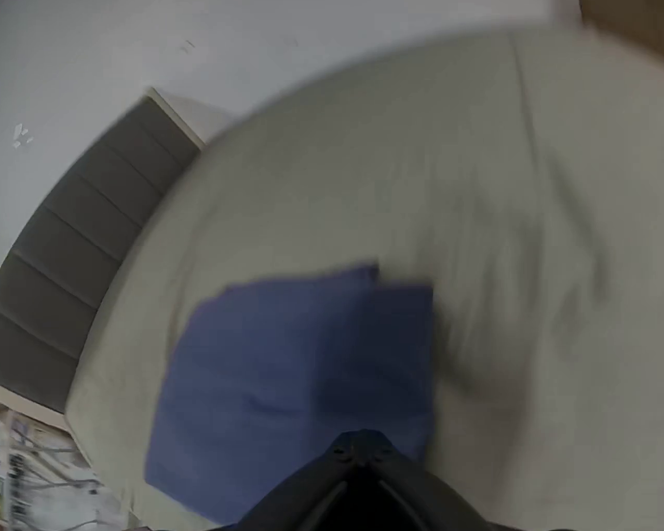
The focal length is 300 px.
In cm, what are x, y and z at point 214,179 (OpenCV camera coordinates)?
(-25.9, -19.4, 61.2)

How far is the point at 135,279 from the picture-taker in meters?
0.58

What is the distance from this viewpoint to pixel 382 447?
3.25 inches

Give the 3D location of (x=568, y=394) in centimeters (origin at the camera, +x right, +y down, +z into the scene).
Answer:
(11.4, 5.8, 10.1)

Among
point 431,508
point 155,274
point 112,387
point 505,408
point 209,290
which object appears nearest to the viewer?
point 431,508

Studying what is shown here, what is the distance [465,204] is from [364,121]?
247mm

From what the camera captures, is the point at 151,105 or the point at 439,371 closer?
the point at 439,371

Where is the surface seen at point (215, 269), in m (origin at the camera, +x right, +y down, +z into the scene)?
(-0.147, 0.001, 0.357)

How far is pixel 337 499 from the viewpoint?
2.45 inches

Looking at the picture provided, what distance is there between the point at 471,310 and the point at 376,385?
70 mm

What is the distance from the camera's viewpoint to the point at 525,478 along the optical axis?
9.0 cm

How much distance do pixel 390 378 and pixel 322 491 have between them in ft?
0.30

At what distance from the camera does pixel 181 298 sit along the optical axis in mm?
370

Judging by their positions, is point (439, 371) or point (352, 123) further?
point (352, 123)

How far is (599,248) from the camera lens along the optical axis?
0.13 metres

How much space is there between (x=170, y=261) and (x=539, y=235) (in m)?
0.53

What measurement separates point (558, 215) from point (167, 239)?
0.65 m

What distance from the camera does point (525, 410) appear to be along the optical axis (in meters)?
0.11

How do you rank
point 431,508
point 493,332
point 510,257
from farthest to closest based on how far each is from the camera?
point 510,257 > point 493,332 > point 431,508

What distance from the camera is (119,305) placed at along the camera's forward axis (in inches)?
22.70

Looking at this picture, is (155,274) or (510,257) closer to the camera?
(510,257)

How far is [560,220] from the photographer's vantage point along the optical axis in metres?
0.16

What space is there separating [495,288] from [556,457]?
101 mm
